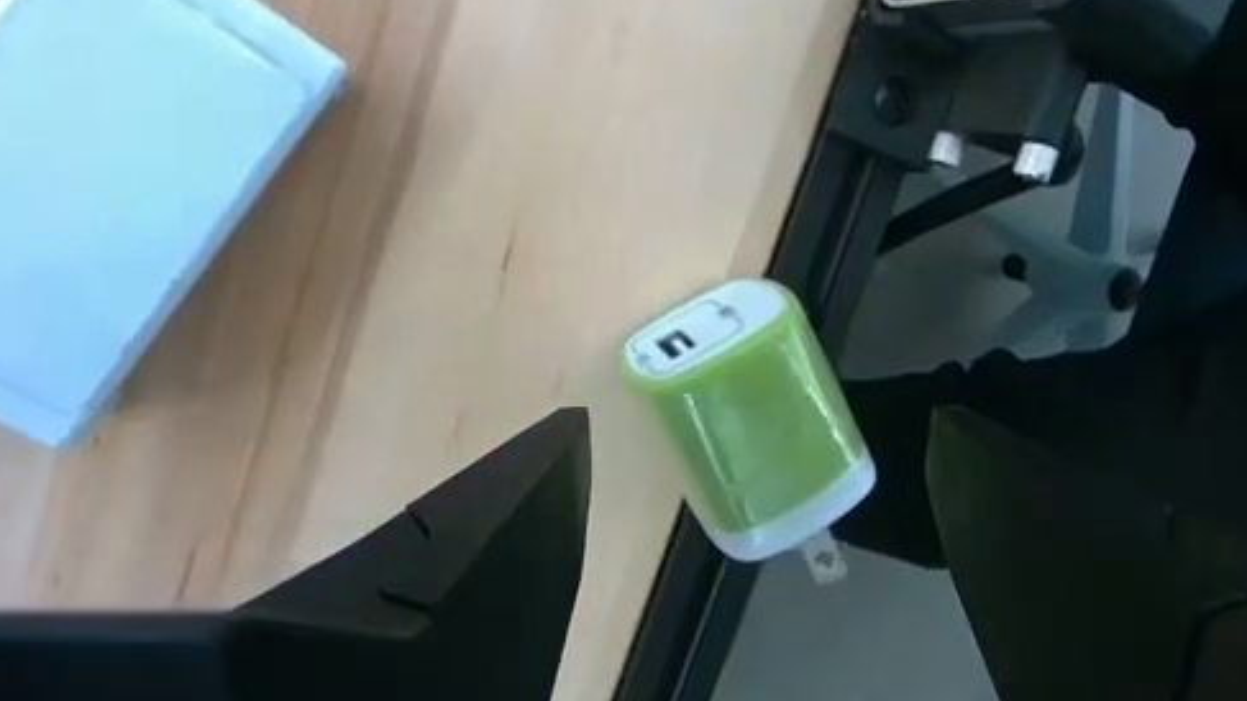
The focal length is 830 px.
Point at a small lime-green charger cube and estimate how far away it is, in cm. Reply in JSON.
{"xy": [746, 418], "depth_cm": 12.2}
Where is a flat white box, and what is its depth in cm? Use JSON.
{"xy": [83, 157], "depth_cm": 9.6}
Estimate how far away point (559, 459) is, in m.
0.087
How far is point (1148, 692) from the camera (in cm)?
6.4
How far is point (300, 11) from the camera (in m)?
0.114
